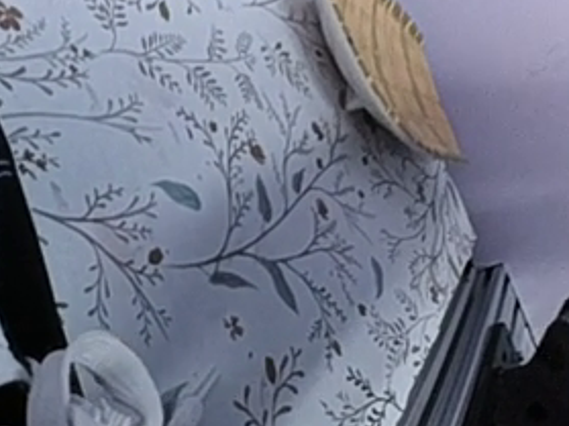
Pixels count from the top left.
**What is the true 3D distance from point 466,347 to point 227,208? Answer in a sentence.**
The straight-line distance between point 466,347 and point 227,208 is 27.2cm.

**Measure how far point 527,416 and point 19,253 are from each other. Answer in a sentence.**
The 3D distance between point 527,416 and point 19,253 comes to 13.7cm.

**Point 527,416 is how far from the camera? Answer in a sentence.**
The distance from the camera to point 527,416 comes out to 17.5cm.

**Of point 227,208 and point 98,178, which lies nearer to the camera? Answer in a sentence.**
Between point 227,208 and point 98,178, the lens is nearest to point 98,178.

**Is point 466,347 nearer to the point the photo was taken from than point 19,253?**
No.

**What's the depth to point 476,219? Answer in a sentence.**
The camera sees point 476,219 at a depth of 68.9cm.

**Give the depth of point 357,359 relative to the camera. Answer in a sentence.**
The estimated depth of point 357,359 from the camera is 34.1cm.

**Point 357,359 to point 98,178, how far? Answer in a sentence.**
The distance from point 357,359 to point 98,178 is 17.2cm.

